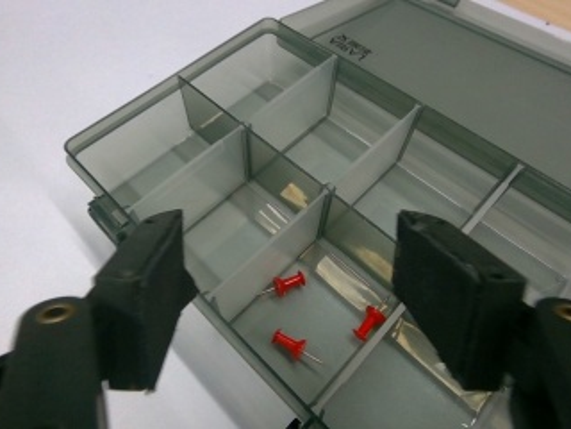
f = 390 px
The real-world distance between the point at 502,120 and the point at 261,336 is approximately 18.0cm.
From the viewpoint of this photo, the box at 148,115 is 18.5cm away.
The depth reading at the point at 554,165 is 21.1cm.
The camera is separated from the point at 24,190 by 19.7cm.
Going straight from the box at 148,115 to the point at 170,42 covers 10.4cm.
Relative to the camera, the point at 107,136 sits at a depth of 17.3cm.
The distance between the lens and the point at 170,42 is 26.1cm.
